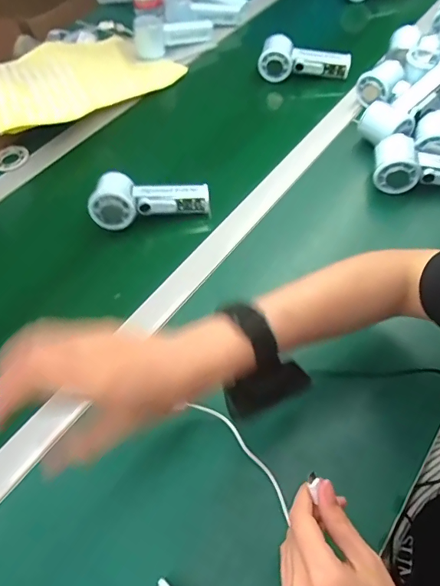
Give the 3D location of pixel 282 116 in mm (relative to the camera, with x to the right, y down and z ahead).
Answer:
(127, -360, 875)

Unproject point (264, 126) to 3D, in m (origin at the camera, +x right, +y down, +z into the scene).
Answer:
(0.098, -0.364, 0.942)

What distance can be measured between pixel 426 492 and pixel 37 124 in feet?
2.365

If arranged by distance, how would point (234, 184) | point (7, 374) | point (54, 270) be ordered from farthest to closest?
1. point (234, 184)
2. point (54, 270)
3. point (7, 374)

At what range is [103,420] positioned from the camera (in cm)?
28.4

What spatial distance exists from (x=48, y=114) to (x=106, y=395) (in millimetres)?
557

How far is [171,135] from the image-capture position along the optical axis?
3.723 ft

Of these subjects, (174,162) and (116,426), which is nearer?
(116,426)

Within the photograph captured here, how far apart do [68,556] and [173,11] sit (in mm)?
973

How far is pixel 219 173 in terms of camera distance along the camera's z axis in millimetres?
1164

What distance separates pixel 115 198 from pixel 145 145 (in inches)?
28.02

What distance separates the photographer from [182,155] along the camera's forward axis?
1.169 m

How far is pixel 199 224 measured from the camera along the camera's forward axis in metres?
0.627

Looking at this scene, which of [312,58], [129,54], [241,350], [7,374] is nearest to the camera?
[7,374]

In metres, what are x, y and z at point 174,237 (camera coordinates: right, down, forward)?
(-0.066, -0.080, 0.629)

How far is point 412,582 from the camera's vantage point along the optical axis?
0.438 m

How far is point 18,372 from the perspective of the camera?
27.7cm

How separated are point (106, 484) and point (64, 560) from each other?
7.0cm

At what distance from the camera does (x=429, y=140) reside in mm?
573

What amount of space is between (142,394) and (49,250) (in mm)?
385

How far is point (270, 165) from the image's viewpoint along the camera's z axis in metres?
1.051

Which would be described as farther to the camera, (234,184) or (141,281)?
(234,184)

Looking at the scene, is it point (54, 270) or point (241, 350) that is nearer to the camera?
point (241, 350)
